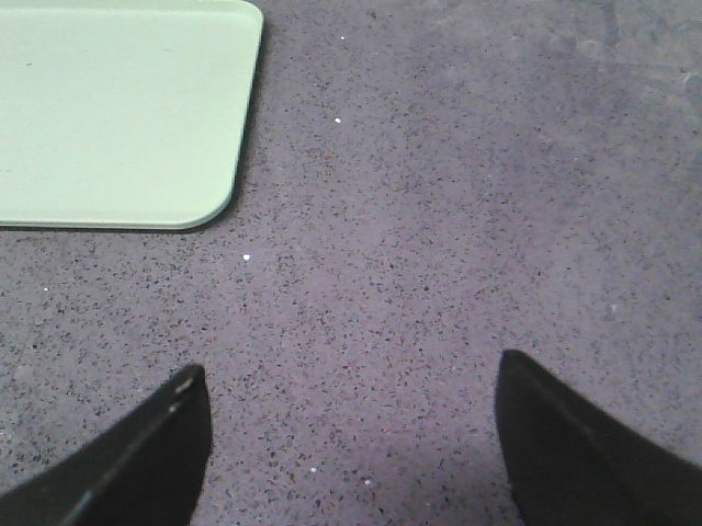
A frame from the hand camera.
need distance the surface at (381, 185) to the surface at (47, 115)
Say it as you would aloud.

Twenty-seven centimetres.

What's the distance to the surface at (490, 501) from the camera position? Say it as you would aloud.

Twenty-seven centimetres.

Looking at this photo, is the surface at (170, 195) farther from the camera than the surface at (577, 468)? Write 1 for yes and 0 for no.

1

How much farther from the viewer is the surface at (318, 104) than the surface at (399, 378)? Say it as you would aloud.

Fourteen centimetres.

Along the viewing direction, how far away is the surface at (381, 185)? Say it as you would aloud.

Thirty-nine centimetres.

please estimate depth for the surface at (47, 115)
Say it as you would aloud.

Forty-three centimetres.

